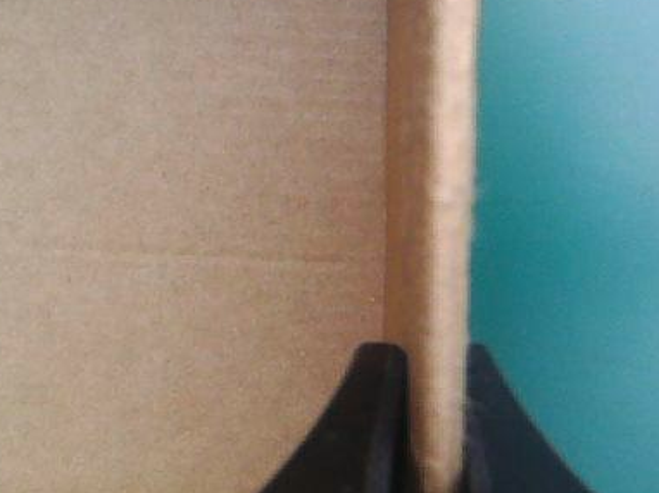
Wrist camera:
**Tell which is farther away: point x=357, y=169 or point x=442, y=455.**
point x=357, y=169

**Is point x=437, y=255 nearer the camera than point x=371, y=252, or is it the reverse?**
point x=437, y=255

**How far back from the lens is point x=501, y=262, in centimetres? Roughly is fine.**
18

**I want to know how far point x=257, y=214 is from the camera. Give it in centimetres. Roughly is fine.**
18

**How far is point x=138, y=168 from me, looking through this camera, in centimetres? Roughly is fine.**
18

